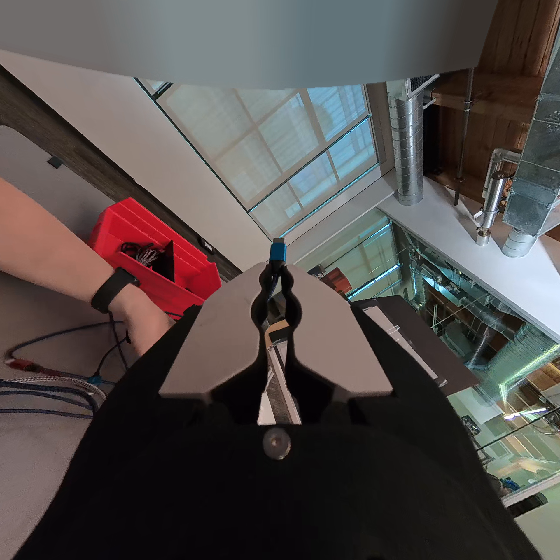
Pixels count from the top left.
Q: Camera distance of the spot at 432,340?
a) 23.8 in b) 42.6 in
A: a) 23.8 in
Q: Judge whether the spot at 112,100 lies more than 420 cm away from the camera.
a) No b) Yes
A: a) No
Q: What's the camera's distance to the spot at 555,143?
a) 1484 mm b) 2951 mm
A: a) 1484 mm
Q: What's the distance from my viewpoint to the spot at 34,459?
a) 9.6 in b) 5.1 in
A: a) 9.6 in
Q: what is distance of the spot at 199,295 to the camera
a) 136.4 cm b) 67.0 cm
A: b) 67.0 cm
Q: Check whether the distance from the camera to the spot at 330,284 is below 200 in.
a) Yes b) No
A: a) Yes
